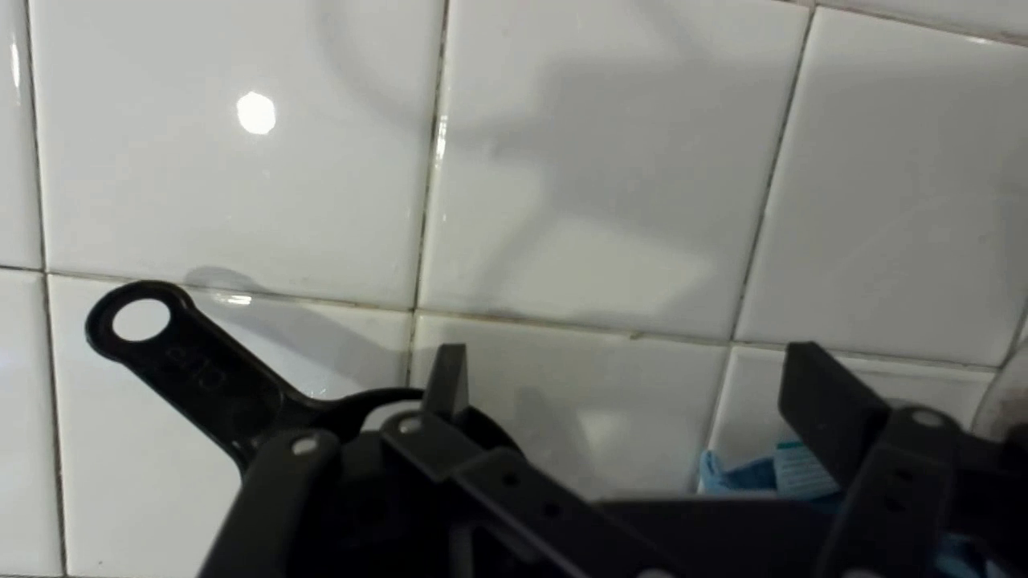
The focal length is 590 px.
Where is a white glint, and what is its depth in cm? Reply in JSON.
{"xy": [254, 107], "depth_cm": 17.1}
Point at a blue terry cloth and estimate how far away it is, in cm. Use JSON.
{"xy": [751, 478], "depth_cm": 21.7}
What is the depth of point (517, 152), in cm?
18.1
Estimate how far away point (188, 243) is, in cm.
17.9
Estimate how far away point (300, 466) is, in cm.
10.2
